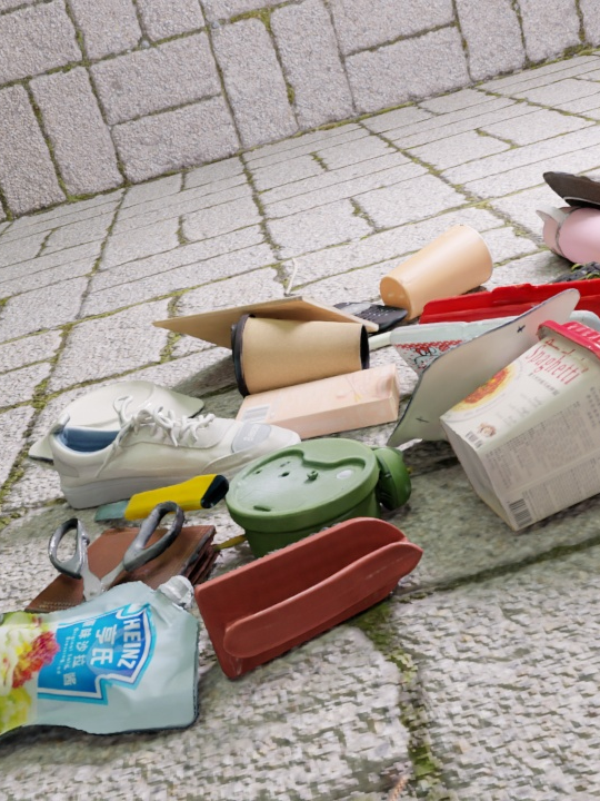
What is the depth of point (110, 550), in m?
0.752
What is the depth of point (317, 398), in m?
0.965
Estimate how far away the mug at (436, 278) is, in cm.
119.3
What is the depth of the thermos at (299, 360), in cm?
104.5
